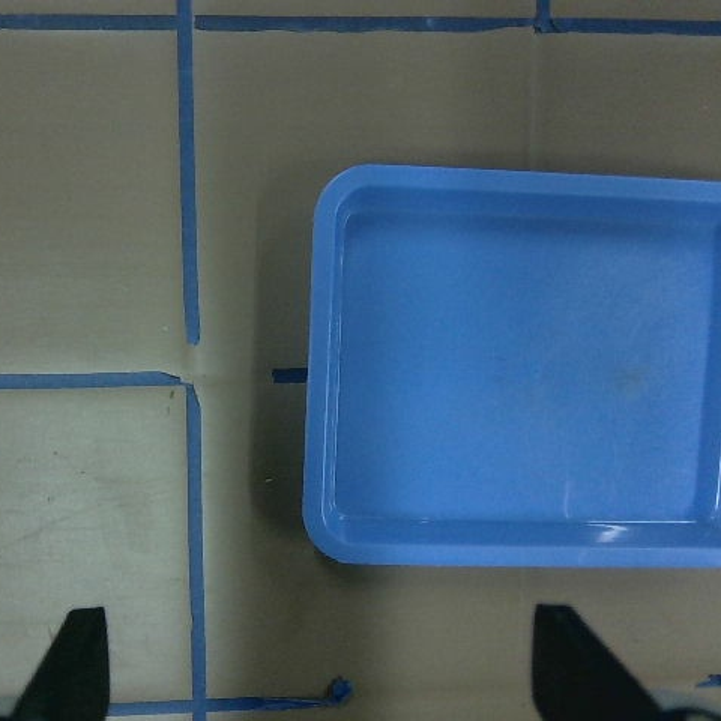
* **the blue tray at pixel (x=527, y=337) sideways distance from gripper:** Right: 16.9 centimeters
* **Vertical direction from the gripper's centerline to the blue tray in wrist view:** Up
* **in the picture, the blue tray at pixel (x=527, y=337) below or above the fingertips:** Above
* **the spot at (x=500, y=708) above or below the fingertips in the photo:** Below
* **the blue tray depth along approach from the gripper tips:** 34.4 centimeters
